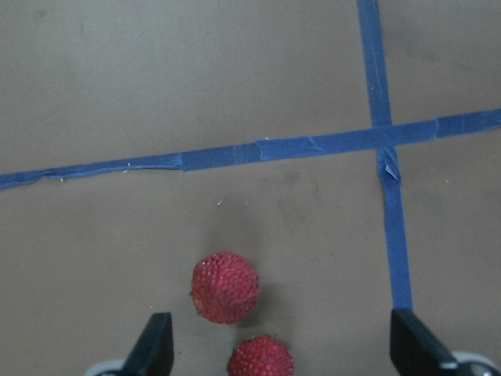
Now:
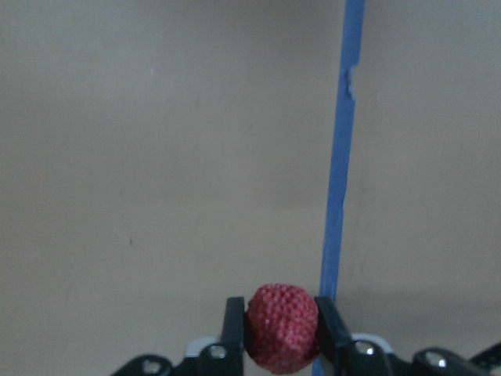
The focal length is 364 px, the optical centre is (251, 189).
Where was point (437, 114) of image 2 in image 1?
out of view
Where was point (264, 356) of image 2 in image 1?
moved
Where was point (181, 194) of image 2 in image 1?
out of view
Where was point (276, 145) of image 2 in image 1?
out of view
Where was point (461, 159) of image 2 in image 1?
out of view
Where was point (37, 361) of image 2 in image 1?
[53, 41]
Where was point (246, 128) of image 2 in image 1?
out of view
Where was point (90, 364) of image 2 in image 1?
[109, 37]
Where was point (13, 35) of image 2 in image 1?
out of view
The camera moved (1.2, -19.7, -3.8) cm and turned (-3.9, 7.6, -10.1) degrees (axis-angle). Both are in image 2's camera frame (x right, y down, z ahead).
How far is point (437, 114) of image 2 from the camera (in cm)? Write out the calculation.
Match in image 1: out of view, so can't triangulate
Depth ≈ 20.2 cm
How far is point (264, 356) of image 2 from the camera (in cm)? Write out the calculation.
Match in image 1: it moved, so can't triangulate
Depth ≈ 12.7 cm
